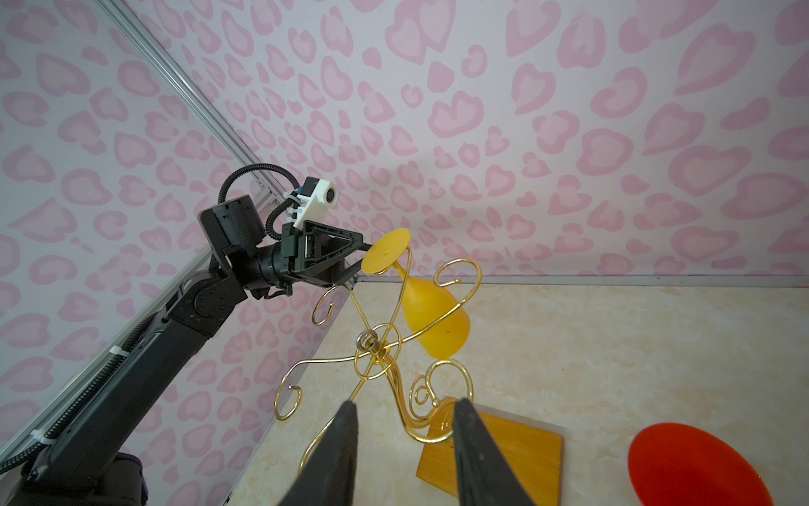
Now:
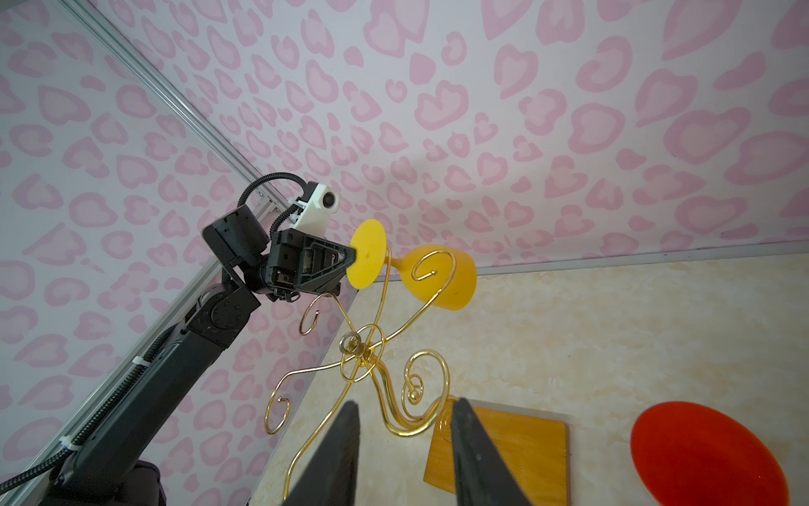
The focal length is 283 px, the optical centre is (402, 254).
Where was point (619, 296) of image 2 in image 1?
[613, 315]
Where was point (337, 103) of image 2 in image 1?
[350, 102]
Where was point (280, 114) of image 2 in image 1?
[290, 106]
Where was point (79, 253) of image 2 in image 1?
[69, 231]
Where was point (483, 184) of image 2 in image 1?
[489, 195]
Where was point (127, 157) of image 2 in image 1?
[125, 136]
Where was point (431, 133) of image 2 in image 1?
[442, 141]
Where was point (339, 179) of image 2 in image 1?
[344, 176]
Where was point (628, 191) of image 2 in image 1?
[629, 215]
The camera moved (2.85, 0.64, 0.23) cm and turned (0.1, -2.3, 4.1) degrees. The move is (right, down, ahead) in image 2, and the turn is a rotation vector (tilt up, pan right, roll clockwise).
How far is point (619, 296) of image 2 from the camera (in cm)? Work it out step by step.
Same point in image 1: (613, 315)
Lens distortion: small
Corrected for the turn = (613, 315) rotated by (-0.1, 2.3, -4.1) degrees = (635, 301)
Parallax in x = 635 - 619 = 16 px
Pixels from centre = 635 - 402 = 233 px
Depth = (focal length * move right - pixels from centre * move ahead) / parallax = (283 * 2.85 - 233 * 0.23) / 16 = (806.55 - 53.59) / 16 = 752.96 / 16 = 47.1 cm
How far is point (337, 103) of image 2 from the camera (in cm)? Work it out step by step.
Same point in image 1: (350, 102)
Lens distortion: small, but non-square pixels can throw off triangulation
Estimated depth: about 55.5 cm
